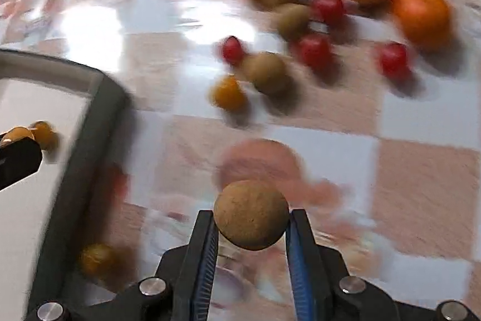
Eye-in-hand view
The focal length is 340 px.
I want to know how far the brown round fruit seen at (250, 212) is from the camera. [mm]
Looks like 105 millimetres.
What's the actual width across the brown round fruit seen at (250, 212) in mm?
About 24 millimetres.
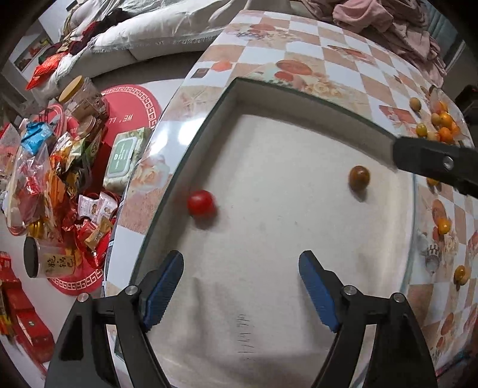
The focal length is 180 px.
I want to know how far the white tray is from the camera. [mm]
Looks like 166 millimetres.
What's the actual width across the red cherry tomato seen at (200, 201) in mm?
About 22 millimetres.
